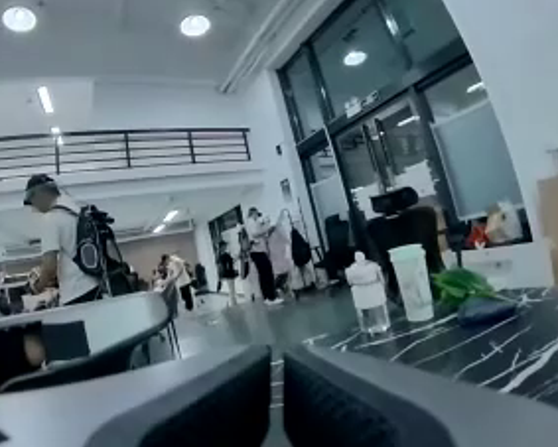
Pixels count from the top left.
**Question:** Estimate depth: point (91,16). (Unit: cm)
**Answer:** Maybe 376.6 centimetres.

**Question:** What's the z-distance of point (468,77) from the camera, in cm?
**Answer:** Estimated at 282.3 centimetres.

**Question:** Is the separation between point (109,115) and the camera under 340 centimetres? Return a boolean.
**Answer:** False

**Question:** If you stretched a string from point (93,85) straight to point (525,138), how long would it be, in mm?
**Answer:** I get 6209 millimetres.

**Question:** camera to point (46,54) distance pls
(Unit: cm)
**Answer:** Depth: 364.0 centimetres.

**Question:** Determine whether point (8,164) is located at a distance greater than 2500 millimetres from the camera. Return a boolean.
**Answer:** True

